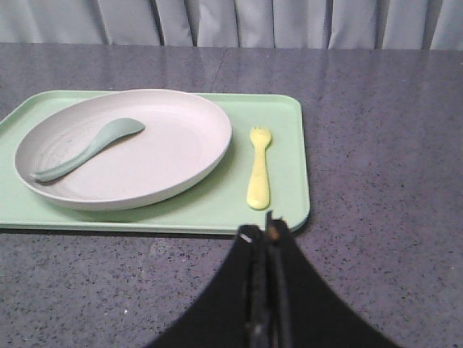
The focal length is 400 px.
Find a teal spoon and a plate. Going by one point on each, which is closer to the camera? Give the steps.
Teal spoon: at (123, 127), depth ~ 47.0 cm
Plate: at (146, 169), depth ~ 42.5 cm
Depths: 42.5 < 47.0
Closer: plate
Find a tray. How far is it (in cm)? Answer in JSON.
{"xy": [212, 206], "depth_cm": 38.1}
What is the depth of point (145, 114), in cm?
51.5
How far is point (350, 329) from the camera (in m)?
0.065
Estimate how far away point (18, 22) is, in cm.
77.7
